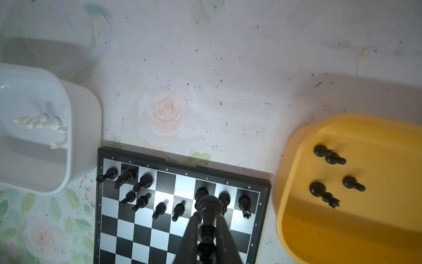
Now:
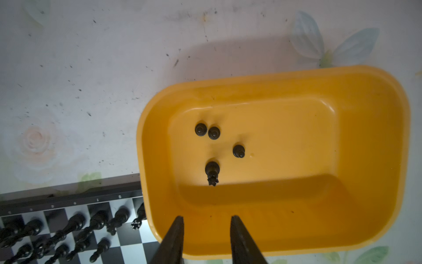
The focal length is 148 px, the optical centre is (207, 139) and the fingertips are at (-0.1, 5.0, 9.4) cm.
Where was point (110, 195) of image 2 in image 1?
[219, 178]
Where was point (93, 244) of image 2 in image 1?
[186, 213]
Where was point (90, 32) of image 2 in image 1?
[249, 34]
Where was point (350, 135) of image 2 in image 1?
out of view
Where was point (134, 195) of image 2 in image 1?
[240, 186]
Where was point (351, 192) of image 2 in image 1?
out of view
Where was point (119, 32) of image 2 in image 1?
[276, 42]
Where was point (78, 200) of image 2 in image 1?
[190, 172]
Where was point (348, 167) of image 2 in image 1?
out of view
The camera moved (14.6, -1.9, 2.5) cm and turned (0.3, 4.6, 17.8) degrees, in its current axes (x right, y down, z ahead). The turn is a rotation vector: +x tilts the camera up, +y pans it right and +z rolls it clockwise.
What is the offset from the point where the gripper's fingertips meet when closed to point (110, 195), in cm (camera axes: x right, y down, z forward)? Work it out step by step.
In image 1: (219, 178)
Lens distortion: small
With the camera's turn undone = (219, 178) rotated by (-0.3, -4.6, -17.8) degrees = (219, 175)
Disparity in x = 219 − 110 = 109 px
Pixels from centre = 219 − 207 = 12 px
Depth = (focal length × move right − pixels from centre × move ahead) / disparity = (148 × 14.6 − 12 × 2.5) / 109 = (2160.8 − 30) / 109 = 2130.8 / 109 = 19.5 cm
Right of the camera ≈ -12.8 cm
Down from the camera ≈ 6.8 cm
From the fingertips = (right, down, depth) − fingertips = (-12.8, 6.8, 19.5) − (-0.1, 5.0, 9.4) = (-12.7, 1.8, 10.1) cm
Between the fingers? no
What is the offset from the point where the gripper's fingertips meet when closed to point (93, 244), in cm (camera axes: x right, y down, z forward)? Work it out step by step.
In image 1: (186, 213)
Lens distortion: small
With the camera's turn undone = (186, 213) rotated by (-0.3, -4.6, -17.8) degrees = (198, 219)
Disparity in x = 198 − 93 = 105 px
Pixels from centre = 198 − 207 = -9 px
Depth = (focal length × move right − pixels from centre × move ahead) / disparity = (148 × 14.6 − (-9) × 2.5) / 105 = (2160.8 − (-22.5)) / 105 = 2183.3 / 105 = 20.8 cm
Right of the camera ≈ -16.1 cm
Down from the camera ≈ 13.8 cm
From the fingertips = (right, down, depth) − fingertips = (-16.1, 13.8, 20.8) − (-0.1, 5.0, 9.4) = (-16.0, 8.8, 11.4) cm
Between the fingers? no
